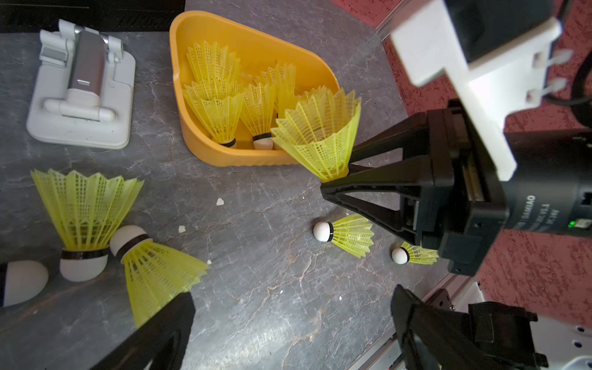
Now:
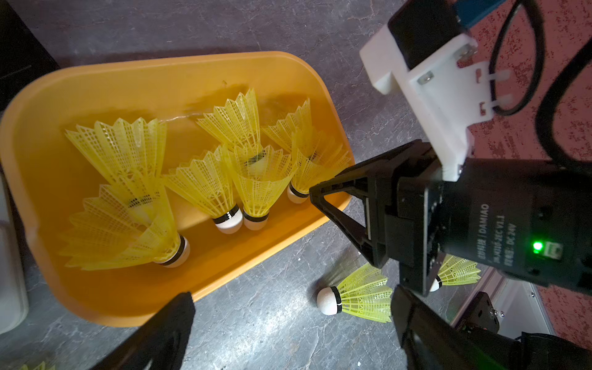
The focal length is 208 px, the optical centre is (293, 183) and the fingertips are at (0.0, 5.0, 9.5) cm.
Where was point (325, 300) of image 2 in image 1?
[320, 229]
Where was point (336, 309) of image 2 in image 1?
[327, 237]
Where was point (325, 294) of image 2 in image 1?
[321, 225]
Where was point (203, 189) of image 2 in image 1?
[251, 109]
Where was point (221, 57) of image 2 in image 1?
[279, 40]
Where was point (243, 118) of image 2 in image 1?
[284, 79]
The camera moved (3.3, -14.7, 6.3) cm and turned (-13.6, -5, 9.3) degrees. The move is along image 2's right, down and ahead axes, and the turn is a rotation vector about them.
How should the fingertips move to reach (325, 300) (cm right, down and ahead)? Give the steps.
Match in image 1: (320, 229)
Lens distortion: small
With the camera's turn undone = (320, 229) rotated by (13.6, 5, -9.3) degrees = (341, 173)
Disparity in y = 173 - 300 = -127 px
Pixels from centre = 173 - 183 = -10 px
Depth = (focal length · move down - pixels from centre · move ahead) / disparity = (208 · (-14.7) - (-10) · 6.3) / (-127) = (-3057.6 - (-63)) / (-127) = -2994.6 / (-127) = 23.6 cm
Right of the camera ≈ 3.6 cm
Down from the camera ≈ 12.4 cm
From the fingertips = (right, down, depth) - fingertips = (3.6, 12.4, 23.6) - (0.0, 5.0, 9.5) = (3.6, 7.4, 14.1) cm
Between the fingers? no
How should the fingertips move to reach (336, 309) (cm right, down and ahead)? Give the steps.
Match in image 1: (327, 237)
Lens distortion: small
With the camera's turn undone = (327, 237) rotated by (13.6, 5, -9.3) degrees = (349, 180)
Disparity in y = 180 - 309 = -129 px
Pixels from centre = 180 - 183 = -3 px
Depth = (focal length · move down - pixels from centre · move ahead) / disparity = (208 · (-14.7) - (-3) · 6.3) / (-129) = (-3057.6 - (-18.9)) / (-129) = -3038.7 / (-129) = 23.6 cm
Right of the camera ≈ 4.9 cm
Down from the camera ≈ 13.4 cm
From the fingertips = (right, down, depth) - fingertips = (4.9, 13.4, 23.6) - (0.0, 5.0, 9.5) = (4.9, 8.4, 14.1) cm
Between the fingers? no
